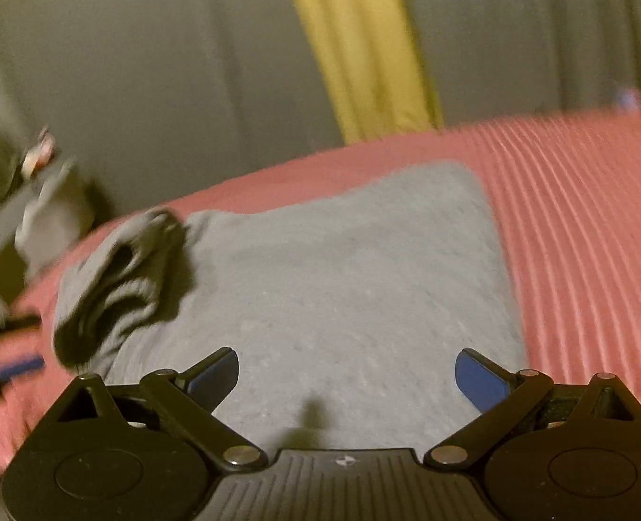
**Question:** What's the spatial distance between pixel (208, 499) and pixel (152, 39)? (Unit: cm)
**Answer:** About 135.1 centimeters

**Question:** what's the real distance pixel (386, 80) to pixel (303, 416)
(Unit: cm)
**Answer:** About 114.4 centimeters

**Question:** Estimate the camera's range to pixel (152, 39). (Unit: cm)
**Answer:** About 94.1 centimeters

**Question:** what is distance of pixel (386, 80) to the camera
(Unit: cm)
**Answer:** About 105.1 centimeters

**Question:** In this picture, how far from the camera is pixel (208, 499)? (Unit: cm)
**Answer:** About 4.5 centimeters

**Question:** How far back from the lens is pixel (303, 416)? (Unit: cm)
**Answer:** About 16.8 centimeters

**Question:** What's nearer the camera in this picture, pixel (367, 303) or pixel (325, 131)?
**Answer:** Pixel (367, 303)

